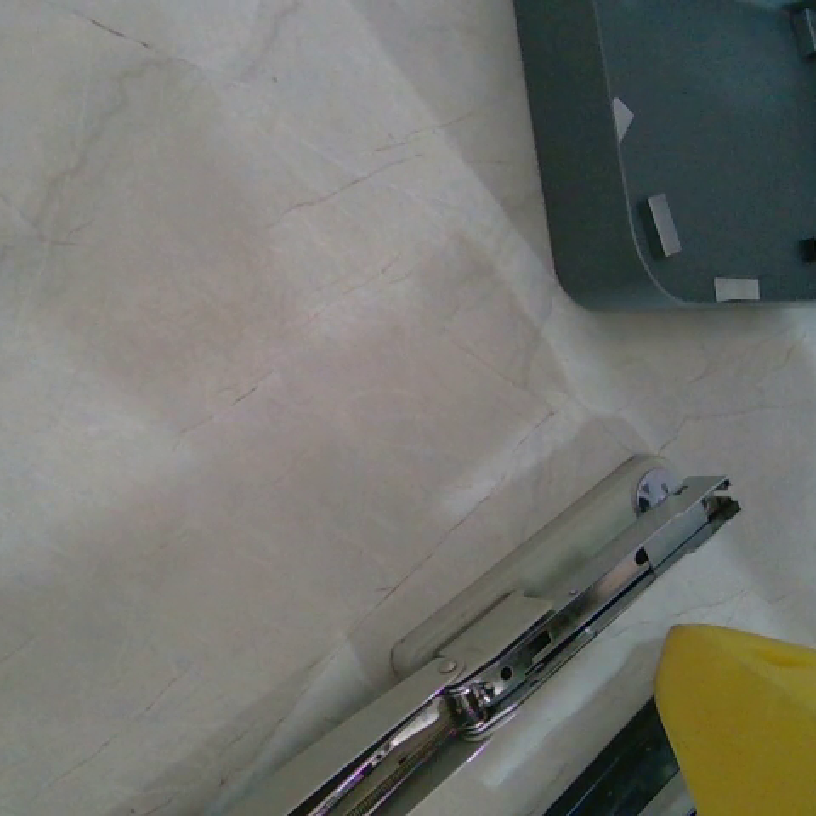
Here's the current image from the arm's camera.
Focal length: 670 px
[request] Looking at the wrist camera feed, what's the up/down separation between the dark grey tray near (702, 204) and the gripper's pointing line (cm)? No need to be exact.
[reply] 2 centimeters up
[request] How far must I translate sideways so my jaws align with the dark grey tray (cm)? No need to be exact.
[reply] 19 centimeters right
[request] How far ahead, along the approach direction, is the dark grey tray from the gripper fingers (cm)? No need to be exact.
[reply] approx. 26 centimeters
